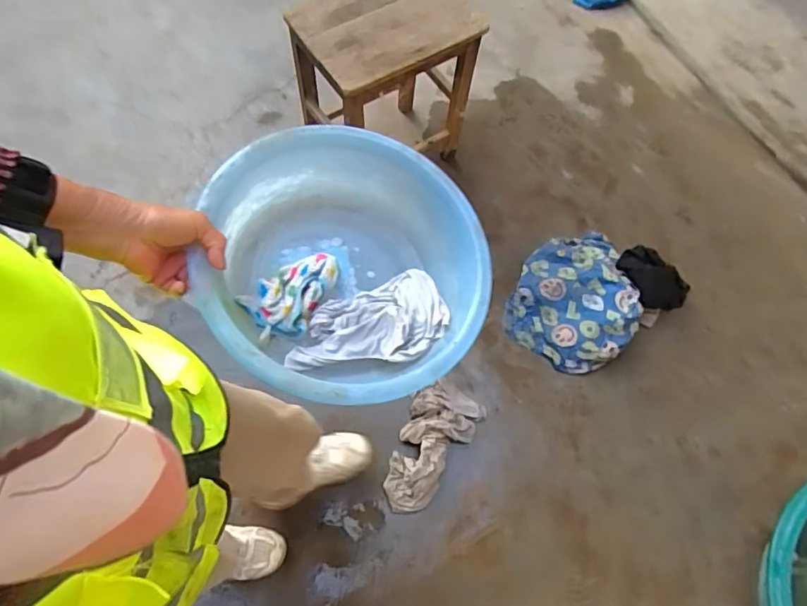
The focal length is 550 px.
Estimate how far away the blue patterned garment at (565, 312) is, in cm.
140.6
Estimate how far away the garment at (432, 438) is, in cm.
123.8
